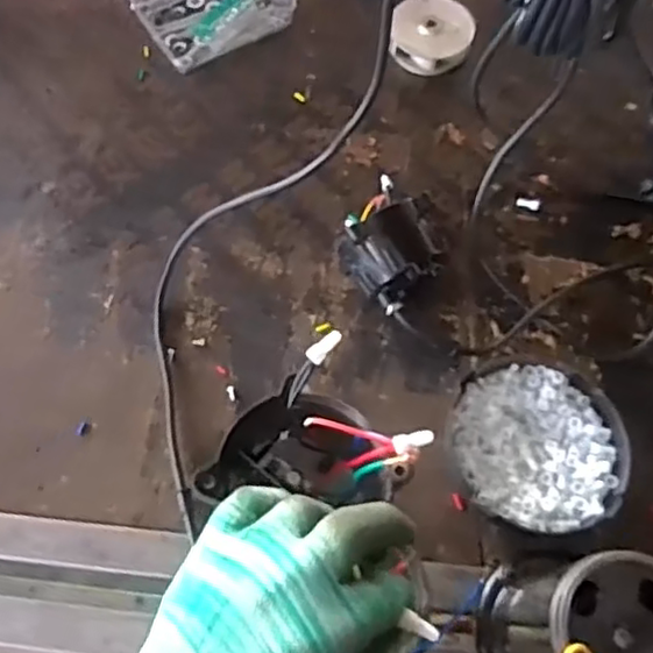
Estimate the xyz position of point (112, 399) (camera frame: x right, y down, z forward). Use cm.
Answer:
(-19.9, 6.7, 67.5)

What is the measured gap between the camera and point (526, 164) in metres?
0.77

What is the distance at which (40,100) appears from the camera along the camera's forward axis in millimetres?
794

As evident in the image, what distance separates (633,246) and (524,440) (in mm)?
253

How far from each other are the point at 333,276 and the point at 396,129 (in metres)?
0.19

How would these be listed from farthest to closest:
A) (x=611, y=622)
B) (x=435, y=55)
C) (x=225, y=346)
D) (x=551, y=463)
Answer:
(x=435, y=55) → (x=225, y=346) → (x=551, y=463) → (x=611, y=622)

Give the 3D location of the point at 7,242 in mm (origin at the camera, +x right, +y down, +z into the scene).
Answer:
(-329, -86, 732)

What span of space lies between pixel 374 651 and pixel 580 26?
36.0 cm

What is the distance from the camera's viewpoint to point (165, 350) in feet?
2.27

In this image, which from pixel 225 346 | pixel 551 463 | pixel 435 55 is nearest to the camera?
pixel 551 463

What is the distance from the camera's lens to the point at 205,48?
814 mm

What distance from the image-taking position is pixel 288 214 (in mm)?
758

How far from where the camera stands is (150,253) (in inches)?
28.54

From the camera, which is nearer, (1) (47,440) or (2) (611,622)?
(2) (611,622)

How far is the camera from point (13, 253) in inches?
28.69

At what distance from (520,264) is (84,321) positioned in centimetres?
43.7

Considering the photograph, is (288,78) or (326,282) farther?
(288,78)

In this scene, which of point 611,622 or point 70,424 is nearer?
point 611,622

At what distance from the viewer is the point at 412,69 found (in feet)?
2.69

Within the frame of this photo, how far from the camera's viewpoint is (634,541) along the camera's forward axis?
631 mm

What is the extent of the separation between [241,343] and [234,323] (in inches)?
0.87

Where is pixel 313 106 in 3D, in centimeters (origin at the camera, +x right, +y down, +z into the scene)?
(-1.5, -25.0, 81.1)

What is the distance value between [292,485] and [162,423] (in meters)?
0.27
